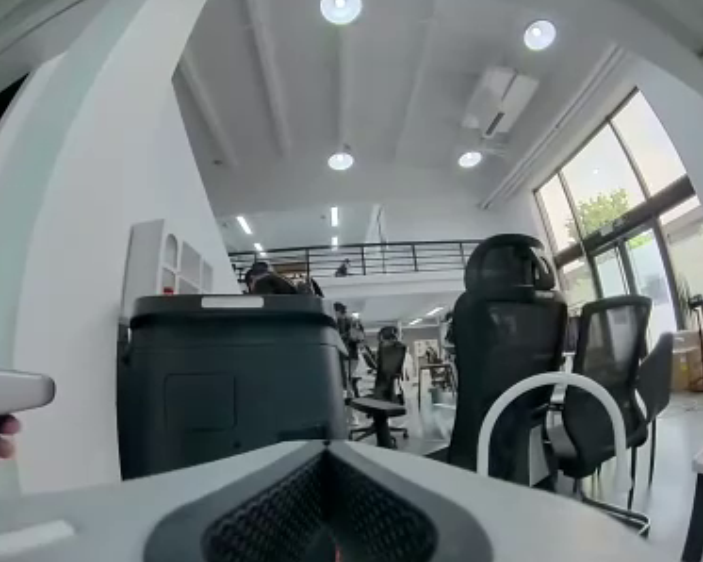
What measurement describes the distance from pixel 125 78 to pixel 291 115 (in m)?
5.322

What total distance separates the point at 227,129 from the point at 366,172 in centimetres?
302.5

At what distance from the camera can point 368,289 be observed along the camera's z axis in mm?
5739

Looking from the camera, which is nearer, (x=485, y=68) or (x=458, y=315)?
(x=458, y=315)

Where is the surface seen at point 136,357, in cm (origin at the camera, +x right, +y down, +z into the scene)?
(-47.9, 16.4, 52.4)

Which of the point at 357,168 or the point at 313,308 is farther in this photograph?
the point at 357,168

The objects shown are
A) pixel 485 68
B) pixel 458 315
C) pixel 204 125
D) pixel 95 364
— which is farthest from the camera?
pixel 204 125

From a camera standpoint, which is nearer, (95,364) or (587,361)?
(95,364)

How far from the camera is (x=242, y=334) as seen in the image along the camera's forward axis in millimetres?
586

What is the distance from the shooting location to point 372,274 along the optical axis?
5816 millimetres

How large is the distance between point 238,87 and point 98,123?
5.284m

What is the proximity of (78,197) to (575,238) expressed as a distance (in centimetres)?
612.3

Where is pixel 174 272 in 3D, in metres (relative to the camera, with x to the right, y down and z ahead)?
(-1.287, -0.081, 1.865)

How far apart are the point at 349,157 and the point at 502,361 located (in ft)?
17.255

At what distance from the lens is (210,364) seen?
0.544 meters

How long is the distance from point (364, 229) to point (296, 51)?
362.3 cm

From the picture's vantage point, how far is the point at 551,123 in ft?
13.066

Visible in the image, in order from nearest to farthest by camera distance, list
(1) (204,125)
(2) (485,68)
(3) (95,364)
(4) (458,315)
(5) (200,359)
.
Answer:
(3) (95,364) < (5) (200,359) < (4) (458,315) < (2) (485,68) < (1) (204,125)

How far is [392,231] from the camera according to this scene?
602.1 cm

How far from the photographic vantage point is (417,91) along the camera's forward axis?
444.4 centimetres

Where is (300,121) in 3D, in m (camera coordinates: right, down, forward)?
(-0.947, -3.112, 5.170)

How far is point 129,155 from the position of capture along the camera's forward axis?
528mm

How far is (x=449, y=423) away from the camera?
1.428 m
